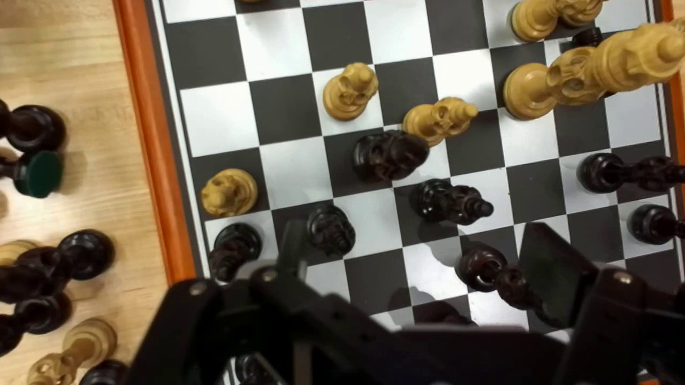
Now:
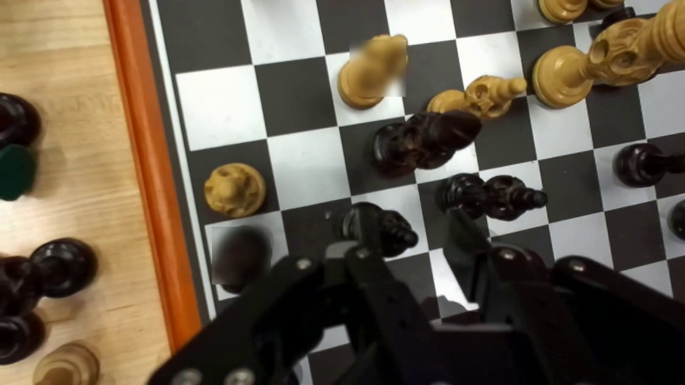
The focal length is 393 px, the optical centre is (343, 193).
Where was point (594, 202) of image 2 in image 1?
[558, 206]
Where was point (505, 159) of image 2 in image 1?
[475, 166]
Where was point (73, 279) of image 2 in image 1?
[94, 264]
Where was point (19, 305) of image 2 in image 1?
[52, 287]
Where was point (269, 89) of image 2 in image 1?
[262, 103]
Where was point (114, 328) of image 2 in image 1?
[129, 306]
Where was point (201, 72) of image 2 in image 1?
[202, 88]
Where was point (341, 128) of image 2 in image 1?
[325, 137]
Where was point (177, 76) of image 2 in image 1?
[181, 91]
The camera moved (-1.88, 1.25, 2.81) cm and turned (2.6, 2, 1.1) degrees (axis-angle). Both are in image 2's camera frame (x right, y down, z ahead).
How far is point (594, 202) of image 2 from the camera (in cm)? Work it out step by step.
In image 1: (558, 206)
Lens distortion: small
With the camera's turn undone = (558, 206) rotated by (-2.6, -2, -1.1) degrees = (541, 220)
Parallax in x = 541 - 594 = -53 px
Pixels from centre = 541 - 343 = 198 px
Depth = (focal length * move right - pixels from centre * move ahead) / parallax = (393 * (-1.88) - 198 * 2.81) / (-53) = (-738.84 - 556.38) / (-53) = -1295.22 / (-53) = 24.4 cm
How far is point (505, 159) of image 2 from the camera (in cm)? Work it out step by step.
In image 1: (475, 166)
Lens distortion: small
With the camera's turn undone = (475, 166) rotated by (-2.6, -2, -1.1) degrees = (459, 182)
Parallax in x = 459 - 505 = -46 px
Pixels from centre = 459 - 343 = 116 px
Depth = (focal length * move right - pixels from centre * move ahead) / parallax = (393 * (-1.88) - 116 * 2.81) / (-46) = (-738.84 - 325.96) / (-46) = -1064.8 / (-46) = 23.1 cm
